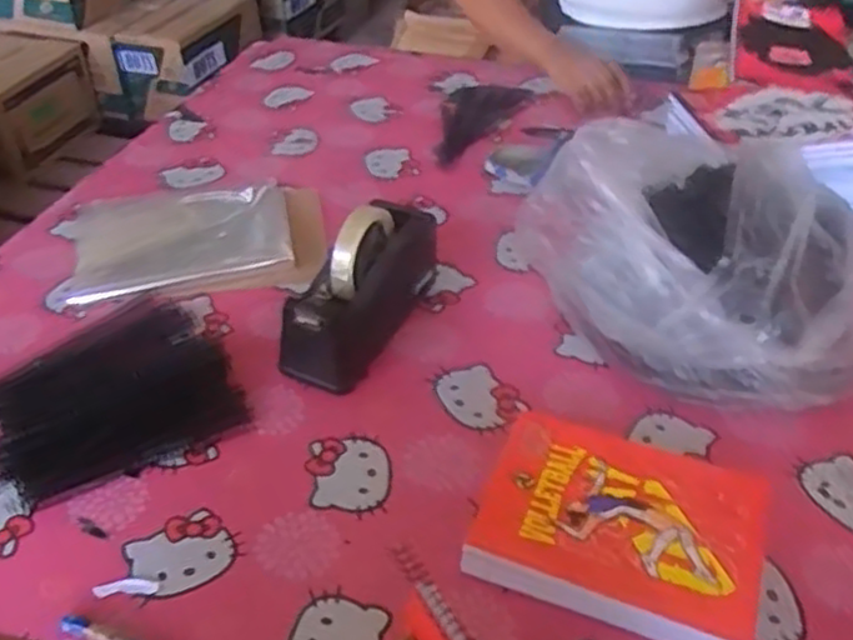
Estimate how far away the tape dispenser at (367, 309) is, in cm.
83.0
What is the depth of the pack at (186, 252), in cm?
99.1
